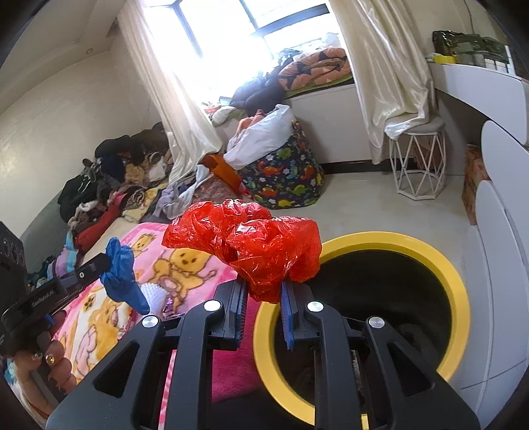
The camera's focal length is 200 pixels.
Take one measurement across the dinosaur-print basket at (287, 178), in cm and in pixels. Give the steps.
Physical size ≈ 48.8 cm
Edge pixels: (247, 189), (314, 156)
Apparent size = √((314 − 247)² + (189 − 156)²) = 75 px
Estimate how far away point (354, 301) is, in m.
0.331
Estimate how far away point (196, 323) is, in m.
0.065
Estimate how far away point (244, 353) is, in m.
0.243
